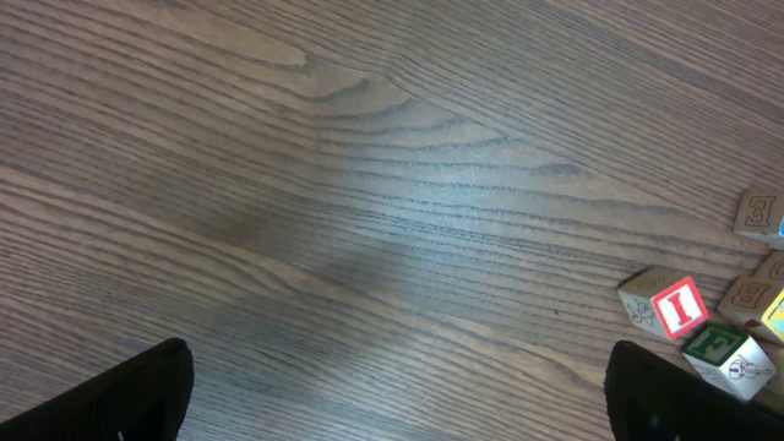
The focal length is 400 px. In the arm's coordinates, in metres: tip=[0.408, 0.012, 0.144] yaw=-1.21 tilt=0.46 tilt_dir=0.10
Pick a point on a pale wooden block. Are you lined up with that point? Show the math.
Pale wooden block: pixel (730, 361)
Going straight down, the gripper lands at: (359, 274)
Error right in the image ≈ 0.227 m
Error up in the image ≈ -0.052 m
Image right, in the arm's axes = (cos(yaw), sin(yaw)) = (cos(-1.21), sin(-1.21)) = (0.353, -0.936)
Image up, in the arm's axes = (-sin(yaw), cos(yaw)) = (0.936, 0.353)
Move = error right * image right + error up * image up = 0.227 * (0.353, -0.936) + (-0.052) * (0.936, 0.353) = (0.031, -0.231) m
Goal = tip + move = (0.408, 0.012) + (0.031, -0.231) = (0.439, -0.219) m
Length of the move = sqrt(0.031^2 + (-0.231)^2) = 0.233 m
Lined up (within 0.02 m)? 0.233 >= 0.02, so no
